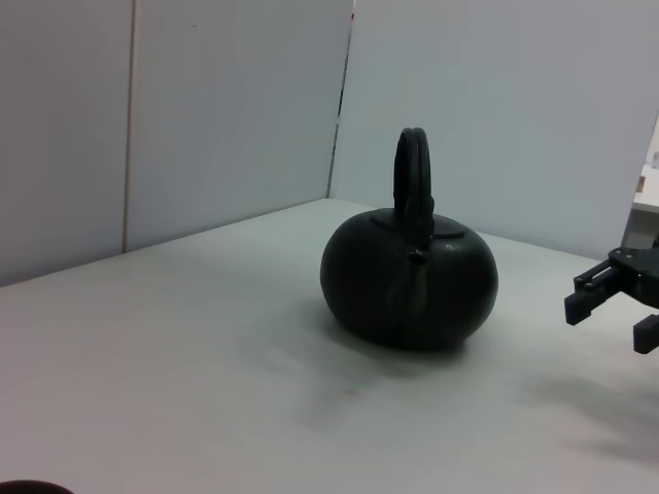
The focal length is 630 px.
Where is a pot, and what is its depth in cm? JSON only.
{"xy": [411, 281], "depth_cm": 41.6}
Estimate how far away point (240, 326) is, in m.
0.463
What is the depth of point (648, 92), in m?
0.734
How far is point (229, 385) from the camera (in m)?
0.381
